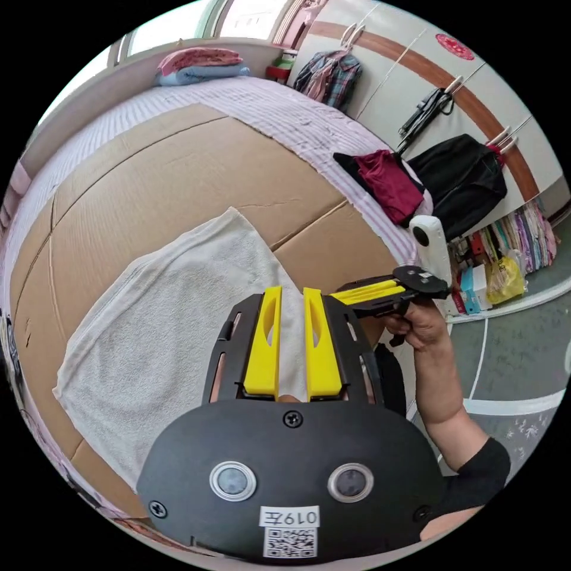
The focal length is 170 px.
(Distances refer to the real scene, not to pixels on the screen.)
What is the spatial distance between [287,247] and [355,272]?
0.577 feet

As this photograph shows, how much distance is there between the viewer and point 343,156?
52.1 centimetres

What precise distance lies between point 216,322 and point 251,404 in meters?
0.226

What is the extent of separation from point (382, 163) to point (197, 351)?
961mm

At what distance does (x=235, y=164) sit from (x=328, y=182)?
27.3 centimetres

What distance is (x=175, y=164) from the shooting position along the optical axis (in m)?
0.311

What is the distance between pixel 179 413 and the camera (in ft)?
0.614

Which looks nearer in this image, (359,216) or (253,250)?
(253,250)

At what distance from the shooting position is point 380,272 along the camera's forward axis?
41.3 cm

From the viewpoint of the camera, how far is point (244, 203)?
34.4 centimetres

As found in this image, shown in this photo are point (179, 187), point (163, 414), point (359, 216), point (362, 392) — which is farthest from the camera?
point (359, 216)

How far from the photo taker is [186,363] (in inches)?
8.41

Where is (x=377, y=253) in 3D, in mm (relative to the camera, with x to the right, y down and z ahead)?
(249, -105, 427)

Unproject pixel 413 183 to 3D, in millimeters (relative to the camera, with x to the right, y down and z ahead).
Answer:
(638, -546, 608)

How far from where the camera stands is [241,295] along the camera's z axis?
10.95 inches

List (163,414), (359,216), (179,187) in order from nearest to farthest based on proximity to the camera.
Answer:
(163,414)
(179,187)
(359,216)

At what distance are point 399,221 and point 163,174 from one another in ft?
2.507

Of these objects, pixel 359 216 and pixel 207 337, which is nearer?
pixel 207 337

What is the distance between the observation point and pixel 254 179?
1.193ft

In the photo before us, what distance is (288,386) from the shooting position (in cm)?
24.4

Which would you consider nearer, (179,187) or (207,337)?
(207,337)

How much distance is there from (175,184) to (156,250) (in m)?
0.183

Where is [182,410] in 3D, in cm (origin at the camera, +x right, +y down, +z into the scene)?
(-16.8, 19.0, 19.2)
